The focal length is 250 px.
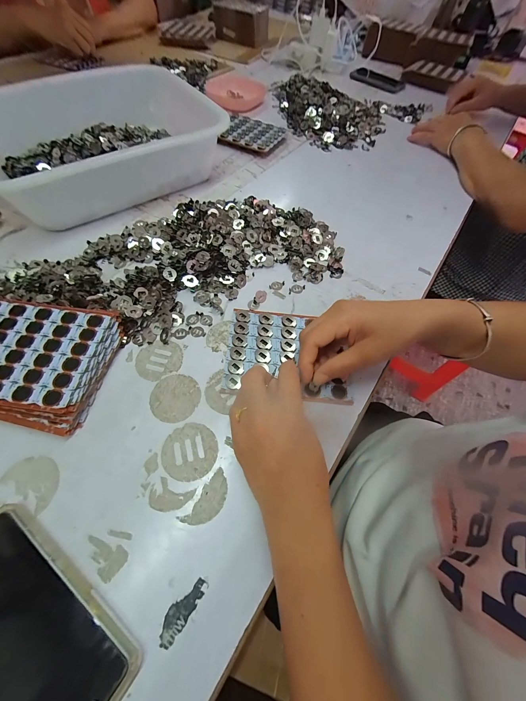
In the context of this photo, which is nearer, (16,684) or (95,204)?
(16,684)

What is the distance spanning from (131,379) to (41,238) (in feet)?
0.982

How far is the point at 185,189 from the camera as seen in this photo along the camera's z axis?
1.516ft

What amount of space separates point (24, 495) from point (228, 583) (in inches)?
7.87

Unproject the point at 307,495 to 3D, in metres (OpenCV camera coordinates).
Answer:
(0.034, 0.109, 0.191)

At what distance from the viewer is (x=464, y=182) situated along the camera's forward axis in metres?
0.515

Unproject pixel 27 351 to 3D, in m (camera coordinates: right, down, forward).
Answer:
(-0.249, 0.001, 0.269)

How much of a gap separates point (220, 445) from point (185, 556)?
9.2 centimetres

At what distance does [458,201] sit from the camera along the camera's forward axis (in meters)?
0.497

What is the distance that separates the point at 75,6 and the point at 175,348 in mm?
1262

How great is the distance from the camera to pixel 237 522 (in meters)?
0.227

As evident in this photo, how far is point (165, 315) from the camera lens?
323 millimetres

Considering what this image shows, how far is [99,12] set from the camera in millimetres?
838

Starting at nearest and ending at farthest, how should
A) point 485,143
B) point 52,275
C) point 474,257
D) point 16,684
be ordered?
point 16,684 → point 52,275 → point 485,143 → point 474,257

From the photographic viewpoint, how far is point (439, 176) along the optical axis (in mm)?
529

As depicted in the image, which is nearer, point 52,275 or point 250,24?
point 52,275

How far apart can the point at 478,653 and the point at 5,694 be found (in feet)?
1.023

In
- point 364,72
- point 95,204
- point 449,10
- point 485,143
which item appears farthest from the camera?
point 449,10

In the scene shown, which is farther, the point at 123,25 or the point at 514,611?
the point at 123,25

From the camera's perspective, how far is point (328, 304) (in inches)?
14.01

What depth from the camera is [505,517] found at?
0.547ft

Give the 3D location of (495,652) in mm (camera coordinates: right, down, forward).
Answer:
(130, 168, 142)

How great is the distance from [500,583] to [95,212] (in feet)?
1.977
